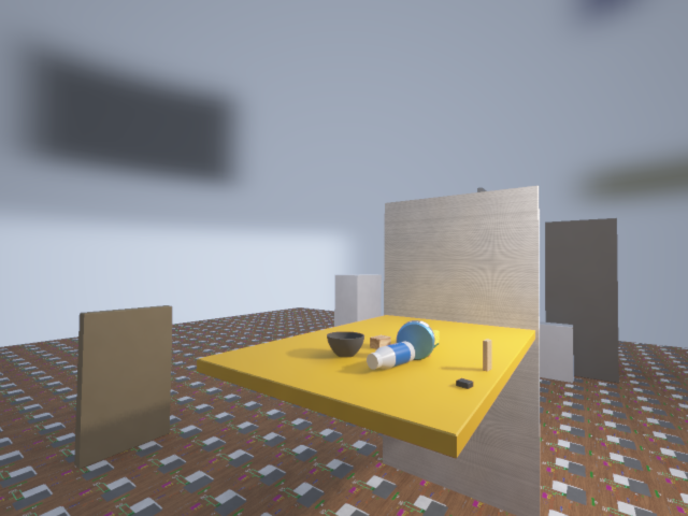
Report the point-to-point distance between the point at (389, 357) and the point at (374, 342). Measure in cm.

roughly 18.9 centimeters

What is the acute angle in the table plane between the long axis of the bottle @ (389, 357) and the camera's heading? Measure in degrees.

roughly 46 degrees

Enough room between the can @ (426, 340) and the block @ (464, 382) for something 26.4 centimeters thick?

no

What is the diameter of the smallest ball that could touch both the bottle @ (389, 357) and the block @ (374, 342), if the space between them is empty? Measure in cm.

roughly 9.4 centimeters

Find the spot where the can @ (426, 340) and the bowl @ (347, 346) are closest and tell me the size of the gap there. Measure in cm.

roughly 7.2 centimeters

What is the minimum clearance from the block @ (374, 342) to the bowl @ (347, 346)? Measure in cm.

roughly 5.7 centimeters

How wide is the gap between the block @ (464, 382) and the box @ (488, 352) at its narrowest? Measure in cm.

roughly 10.5 centimeters

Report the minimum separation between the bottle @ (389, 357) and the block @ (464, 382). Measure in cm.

roughly 12.4 centimeters

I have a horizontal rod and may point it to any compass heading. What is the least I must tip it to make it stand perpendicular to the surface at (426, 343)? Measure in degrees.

roughly 0 degrees

